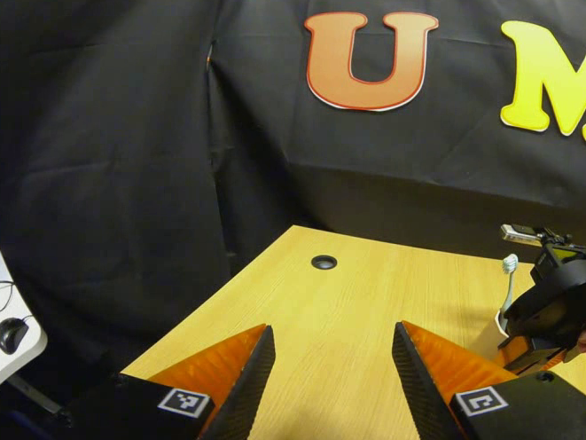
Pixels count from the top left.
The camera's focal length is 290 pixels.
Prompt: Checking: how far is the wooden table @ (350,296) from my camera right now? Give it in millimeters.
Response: 477 mm

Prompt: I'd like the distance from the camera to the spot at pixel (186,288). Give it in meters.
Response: 0.77 m

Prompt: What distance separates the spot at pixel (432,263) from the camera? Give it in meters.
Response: 0.57 m

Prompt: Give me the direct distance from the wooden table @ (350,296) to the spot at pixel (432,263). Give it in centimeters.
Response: 23 cm

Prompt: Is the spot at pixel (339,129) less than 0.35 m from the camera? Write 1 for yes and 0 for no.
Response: 0

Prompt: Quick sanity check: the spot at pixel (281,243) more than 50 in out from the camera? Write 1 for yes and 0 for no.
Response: 0

